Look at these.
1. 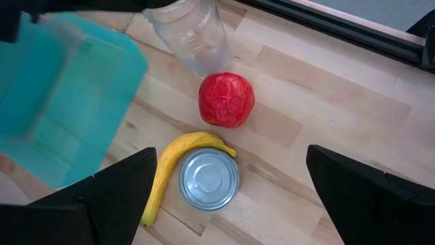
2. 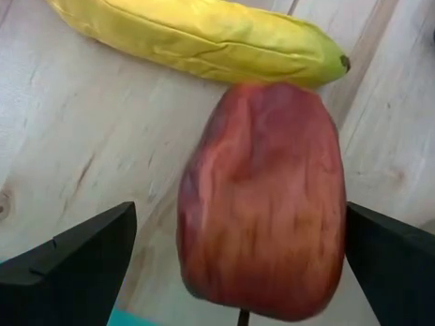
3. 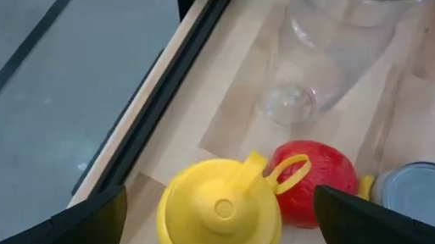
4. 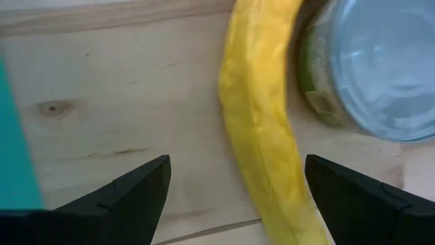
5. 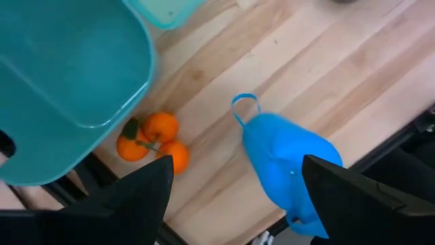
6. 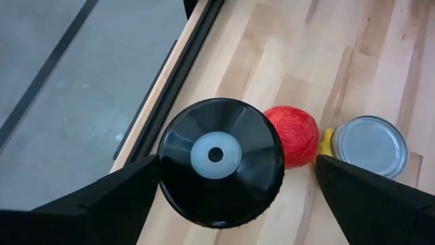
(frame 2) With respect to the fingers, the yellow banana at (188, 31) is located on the left.
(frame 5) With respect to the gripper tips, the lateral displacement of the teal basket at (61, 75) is 214mm left.
